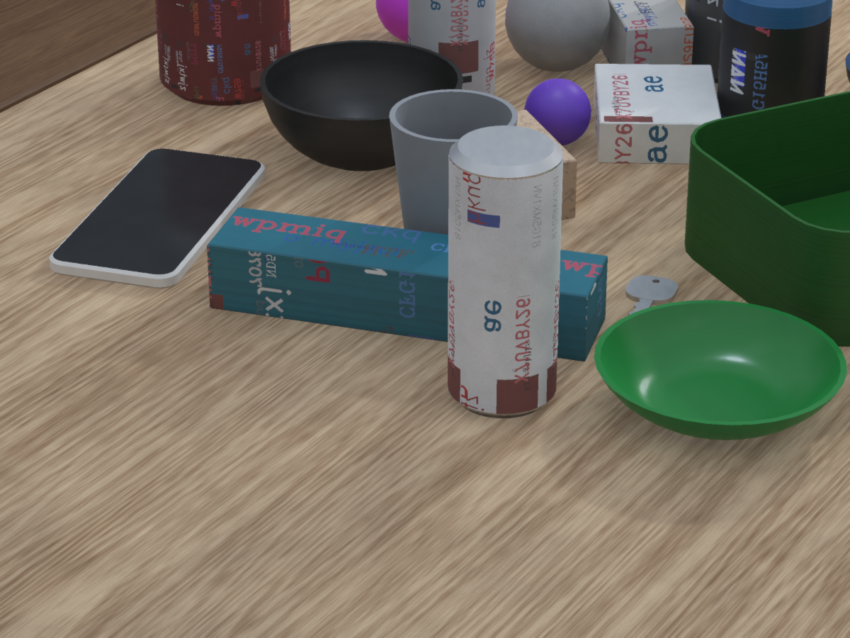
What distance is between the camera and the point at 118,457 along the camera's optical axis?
1.134 metres

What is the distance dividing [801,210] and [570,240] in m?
0.135

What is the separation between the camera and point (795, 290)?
1.223 meters

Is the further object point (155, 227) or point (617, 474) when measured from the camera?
point (155, 227)

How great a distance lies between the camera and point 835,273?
3.958ft

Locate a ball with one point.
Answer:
[560,109]

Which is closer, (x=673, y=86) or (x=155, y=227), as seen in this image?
(x=155, y=227)

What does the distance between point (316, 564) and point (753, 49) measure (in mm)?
499

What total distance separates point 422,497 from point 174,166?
366 mm

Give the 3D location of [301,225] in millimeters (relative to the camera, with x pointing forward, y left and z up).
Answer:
(1262, 65, 49)

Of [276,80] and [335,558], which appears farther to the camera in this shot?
[276,80]

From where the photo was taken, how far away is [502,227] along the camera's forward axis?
111.1cm

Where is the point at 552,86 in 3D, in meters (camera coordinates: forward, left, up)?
(1.419, -0.075, 0.136)

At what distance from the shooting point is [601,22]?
1.507m

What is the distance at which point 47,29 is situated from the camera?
274.2 cm

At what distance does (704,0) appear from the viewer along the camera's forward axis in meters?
1.497

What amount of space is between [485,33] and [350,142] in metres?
0.136

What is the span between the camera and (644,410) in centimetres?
112.4
